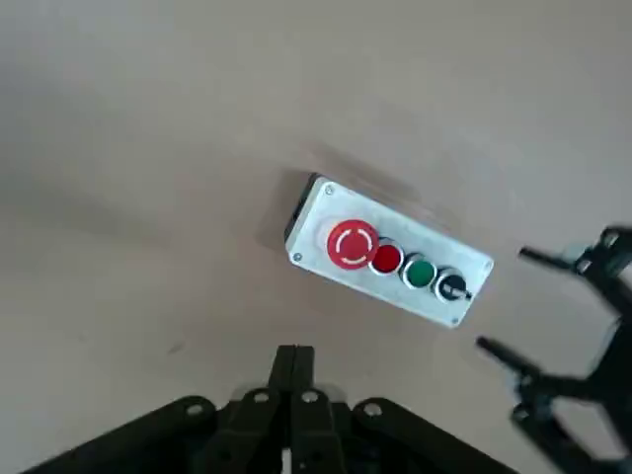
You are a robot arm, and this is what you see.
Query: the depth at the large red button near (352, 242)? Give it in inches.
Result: ~11.2 in
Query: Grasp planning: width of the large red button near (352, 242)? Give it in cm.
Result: ~3.8 cm
